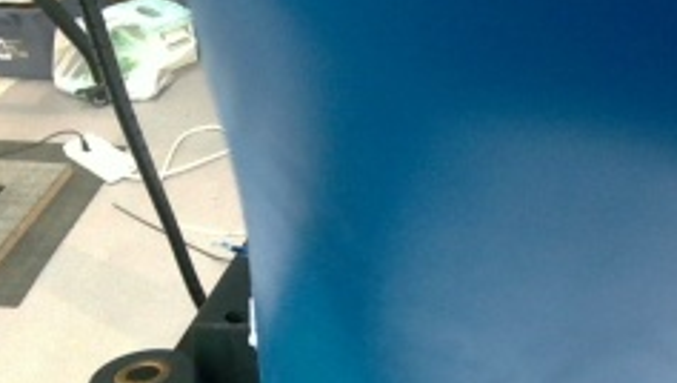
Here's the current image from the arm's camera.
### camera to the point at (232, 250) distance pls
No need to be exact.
The point at (232, 250) sits about 144 cm away.

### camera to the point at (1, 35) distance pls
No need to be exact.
The point at (1, 35) sits about 218 cm away.

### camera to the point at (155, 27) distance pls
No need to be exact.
The point at (155, 27) sits about 208 cm away.

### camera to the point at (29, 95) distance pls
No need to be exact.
The point at (29, 95) sits about 211 cm away.

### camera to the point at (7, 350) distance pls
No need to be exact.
The point at (7, 350) sits about 125 cm away.

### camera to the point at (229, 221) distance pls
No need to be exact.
The point at (229, 221) sits about 153 cm away.

